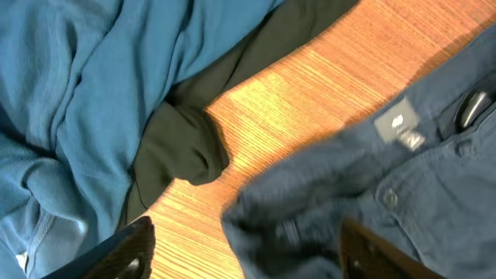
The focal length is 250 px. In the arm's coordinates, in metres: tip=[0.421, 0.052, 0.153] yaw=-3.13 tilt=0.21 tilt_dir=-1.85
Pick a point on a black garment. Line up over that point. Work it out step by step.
Black garment: pixel (302, 18)
Where the gripper would land: (238, 132)
Gap right in the picture ≈ 0.053 m
Gap up in the picture ≈ 0.102 m
Picture right, in the arm's axes = (cos(yaw), sin(yaw)) = (cos(-3.13), sin(-3.13)) = (-1.000, -0.012)
Picture up, in the arm's axes = (-sin(yaw), cos(yaw)) = (0.012, -1.000)
Move = gap right * picture right + gap up * picture up = 0.053 * (-1.000, -0.012) + 0.102 * (0.012, -1.000) = (-0.052, -0.103) m
Goal = tip + move = (0.421, 0.052) + (-0.052, -0.103) = (0.369, -0.051) m
Length of the move = sqrt((-0.052)^2 + (-0.103)^2) = 0.115 m
Already lined up (within 0.02 m)? 0.115 >= 0.02, so no
